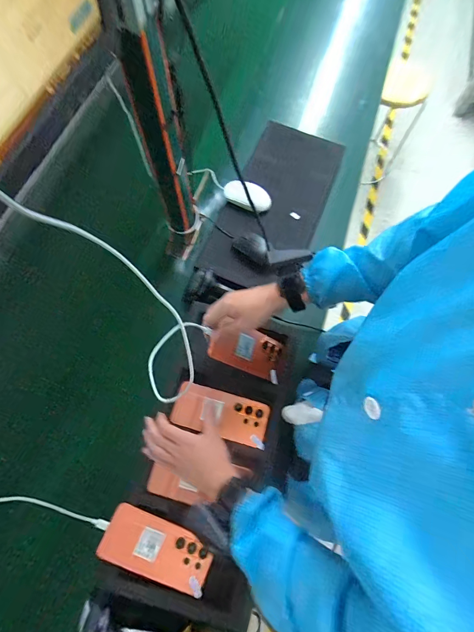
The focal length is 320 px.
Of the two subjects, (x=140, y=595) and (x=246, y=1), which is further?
(x=246, y=1)

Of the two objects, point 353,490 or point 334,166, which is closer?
point 353,490

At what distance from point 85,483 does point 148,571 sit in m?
0.165

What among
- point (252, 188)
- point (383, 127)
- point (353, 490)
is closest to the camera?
point (353, 490)

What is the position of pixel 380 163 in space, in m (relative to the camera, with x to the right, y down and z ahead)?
(0.774, -0.824, 1.702)

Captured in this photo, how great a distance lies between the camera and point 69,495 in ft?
1.585

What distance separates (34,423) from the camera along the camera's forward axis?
1.562 feet

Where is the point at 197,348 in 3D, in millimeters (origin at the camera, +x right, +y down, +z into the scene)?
(-76, 62, 601)

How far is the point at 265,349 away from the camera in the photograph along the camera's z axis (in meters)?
0.592

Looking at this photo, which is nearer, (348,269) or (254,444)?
(348,269)

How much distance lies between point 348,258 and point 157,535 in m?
0.512

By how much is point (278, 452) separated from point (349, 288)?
0.315 metres

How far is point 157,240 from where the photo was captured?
688 mm

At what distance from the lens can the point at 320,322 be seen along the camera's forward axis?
2.267 ft

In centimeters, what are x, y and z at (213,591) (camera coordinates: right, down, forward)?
(-3.6, 42.9, 49.1)

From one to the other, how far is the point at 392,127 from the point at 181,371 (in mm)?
1953

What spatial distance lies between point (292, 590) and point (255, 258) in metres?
0.549

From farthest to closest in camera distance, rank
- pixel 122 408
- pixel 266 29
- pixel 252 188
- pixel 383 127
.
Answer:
pixel 383 127 > pixel 266 29 > pixel 252 188 > pixel 122 408

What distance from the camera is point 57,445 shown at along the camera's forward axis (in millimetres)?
489

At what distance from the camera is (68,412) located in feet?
1.663

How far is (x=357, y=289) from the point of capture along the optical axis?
0.437 m

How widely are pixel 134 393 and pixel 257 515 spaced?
28.8cm

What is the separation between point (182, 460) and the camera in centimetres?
49.5
